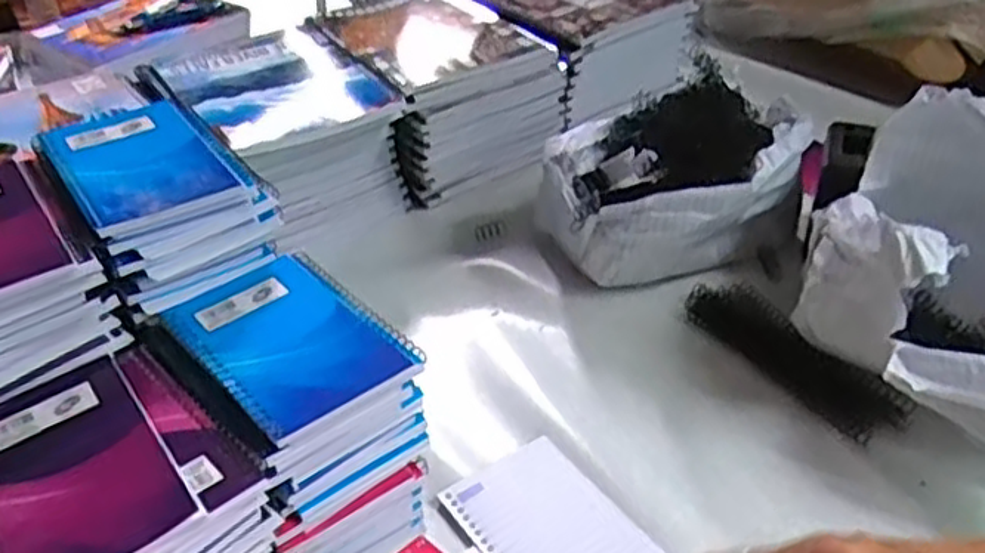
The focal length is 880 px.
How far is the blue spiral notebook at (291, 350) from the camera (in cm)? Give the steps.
Edge pixels: (159, 318), (424, 360)
True span ≈ 14.4 cm
Apparent span = √((424 - 159)² + (360 - 318)²) = 268 px
Distance from the camera = focal length × true span / apparent span = 880 × 14.4 / 268 = 47.3 cm
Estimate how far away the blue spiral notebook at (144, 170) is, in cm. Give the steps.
Edge pixels: (35, 139), (254, 193)
True span ≈ 13.0 cm
Apparent span = √((254 - 35)² + (193 - 139)²) = 226 px
Distance from the camera = focal length × true span / apparent span = 880 × 13.0 / 226 = 50.6 cm
